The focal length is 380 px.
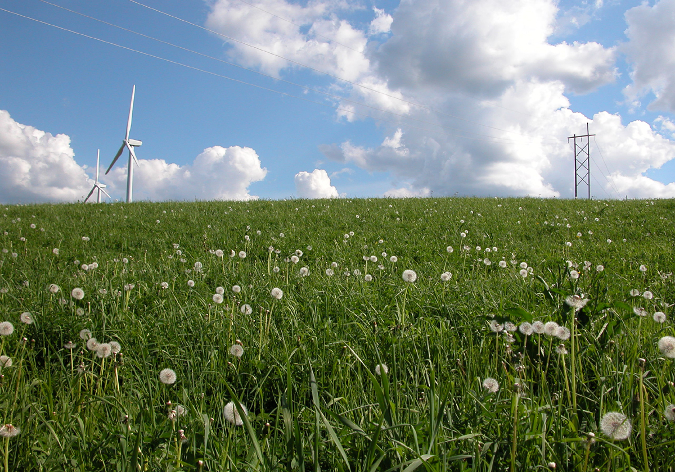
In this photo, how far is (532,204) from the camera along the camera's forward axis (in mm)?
12789

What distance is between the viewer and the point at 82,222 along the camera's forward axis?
10.1 meters

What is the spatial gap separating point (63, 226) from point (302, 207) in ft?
20.9

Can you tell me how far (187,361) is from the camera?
254 cm

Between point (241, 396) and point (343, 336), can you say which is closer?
point (241, 396)

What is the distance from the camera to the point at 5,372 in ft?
7.48

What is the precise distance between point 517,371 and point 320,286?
246 centimetres

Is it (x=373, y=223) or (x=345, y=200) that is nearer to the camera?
(x=373, y=223)

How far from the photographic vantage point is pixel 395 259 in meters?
4.77

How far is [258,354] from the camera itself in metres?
2.50

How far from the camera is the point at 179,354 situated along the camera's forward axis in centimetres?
267

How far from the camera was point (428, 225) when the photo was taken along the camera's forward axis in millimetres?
8906

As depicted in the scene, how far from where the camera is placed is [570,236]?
809 cm

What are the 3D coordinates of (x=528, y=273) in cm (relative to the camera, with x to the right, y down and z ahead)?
(230, 45, 451)

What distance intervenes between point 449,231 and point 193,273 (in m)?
5.50

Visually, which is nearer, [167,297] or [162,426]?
[162,426]

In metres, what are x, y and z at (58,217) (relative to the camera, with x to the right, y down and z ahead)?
(-8.05, -0.54, 10.80)

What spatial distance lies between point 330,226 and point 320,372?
6.70m

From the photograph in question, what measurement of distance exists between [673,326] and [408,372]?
212cm

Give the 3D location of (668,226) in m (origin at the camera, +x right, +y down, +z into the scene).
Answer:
(7.95, -0.22, 9.01)

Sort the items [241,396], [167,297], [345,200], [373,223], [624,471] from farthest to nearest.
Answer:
[345,200] > [373,223] > [167,297] > [241,396] > [624,471]

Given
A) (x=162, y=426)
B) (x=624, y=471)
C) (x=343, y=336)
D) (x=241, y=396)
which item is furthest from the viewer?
(x=343, y=336)

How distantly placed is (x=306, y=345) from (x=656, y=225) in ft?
34.0
